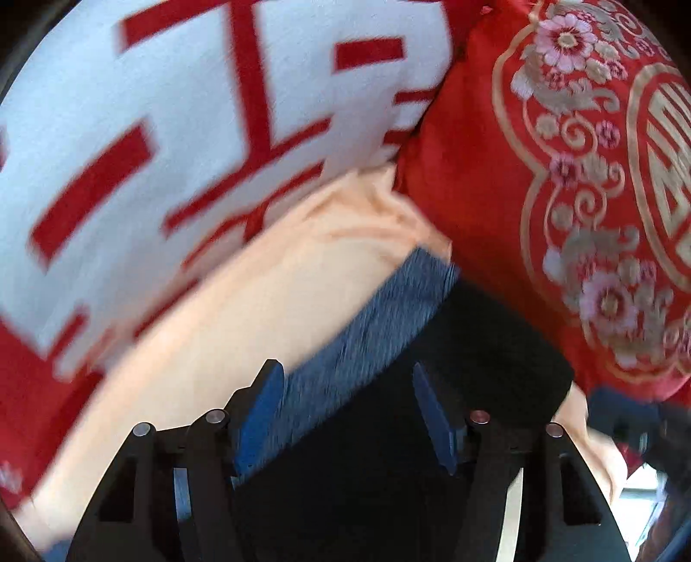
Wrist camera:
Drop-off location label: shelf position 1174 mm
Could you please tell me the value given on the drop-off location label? 1174 mm
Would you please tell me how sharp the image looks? The image looks somewhat soft and blurry.
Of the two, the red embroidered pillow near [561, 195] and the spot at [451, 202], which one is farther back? The spot at [451, 202].
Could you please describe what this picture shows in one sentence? A gripper's dark fingers are over a black fabric item with a blue-grey band, which lies on peach cloth beside a red embroidered cushion and a white and red patterned fabric item.
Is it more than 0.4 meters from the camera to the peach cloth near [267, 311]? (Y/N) N.
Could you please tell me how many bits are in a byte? Eight bits
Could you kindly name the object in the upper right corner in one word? Cushion
